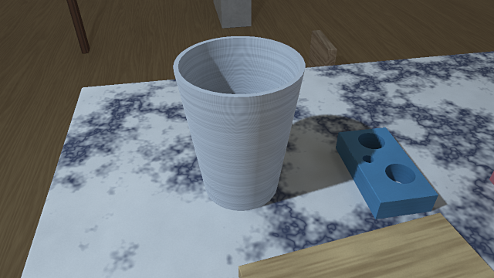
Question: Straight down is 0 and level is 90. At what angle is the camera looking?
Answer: 52°

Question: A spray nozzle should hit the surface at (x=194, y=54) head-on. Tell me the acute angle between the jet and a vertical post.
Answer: 83°

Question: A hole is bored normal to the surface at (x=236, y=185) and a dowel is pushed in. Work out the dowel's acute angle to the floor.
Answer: 7°

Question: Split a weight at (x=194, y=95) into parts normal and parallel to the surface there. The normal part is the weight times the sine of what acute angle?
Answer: 7°

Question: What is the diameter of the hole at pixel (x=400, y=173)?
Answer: 2.2 cm

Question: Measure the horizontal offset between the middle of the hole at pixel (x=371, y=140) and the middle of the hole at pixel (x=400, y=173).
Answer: 4.1 cm

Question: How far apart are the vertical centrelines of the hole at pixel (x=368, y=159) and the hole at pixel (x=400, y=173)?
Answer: 2.6 cm

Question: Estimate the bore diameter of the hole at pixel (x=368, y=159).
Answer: 0.9 cm

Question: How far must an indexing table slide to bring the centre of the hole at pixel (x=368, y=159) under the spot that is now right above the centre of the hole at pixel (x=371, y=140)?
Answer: 2.5 cm

